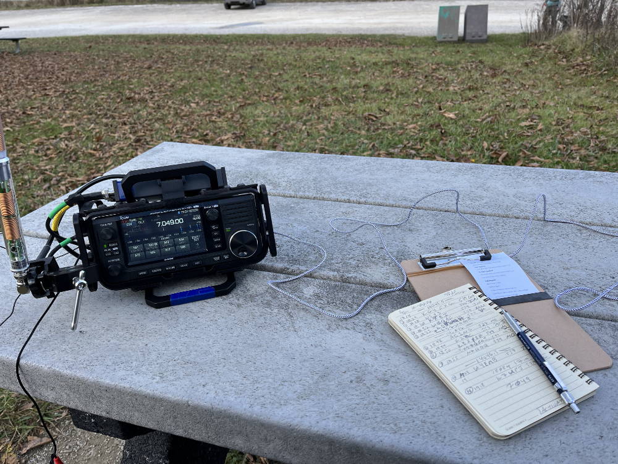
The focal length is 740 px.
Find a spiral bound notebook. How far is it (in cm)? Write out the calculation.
Position in the image: (486, 360)
Edge pixels: (408, 306), (584, 412)
Span in the image = √((584 − 408)² + (412 − 306)²) = 205 px
True span ≈ 18.6 cm
Depth = focal length × true span / span in the image = 740 × 18.6 / 205 = 67.1 cm
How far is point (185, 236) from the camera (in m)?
0.770
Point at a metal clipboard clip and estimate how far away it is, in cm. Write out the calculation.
Position in the image: (452, 257)
Edge pixels: (419, 262), (491, 253)
Span in the image = √((491 − 419)² + (262 − 253)²) = 73 px
True span ≈ 8.1 cm
Depth = focal length × true span / span in the image = 740 × 8.1 / 73 = 82.1 cm
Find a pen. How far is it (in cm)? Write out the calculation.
Position in the image: (542, 364)
Edge pixels: (502, 308), (578, 412)
Span in the image = √((578 − 502)² + (412 − 308)²) = 129 px
True span ≈ 11.4 cm
Depth = focal length × true span / span in the image = 740 × 11.4 / 129 = 65.4 cm
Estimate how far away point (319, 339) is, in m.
0.725
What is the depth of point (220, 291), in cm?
78.9
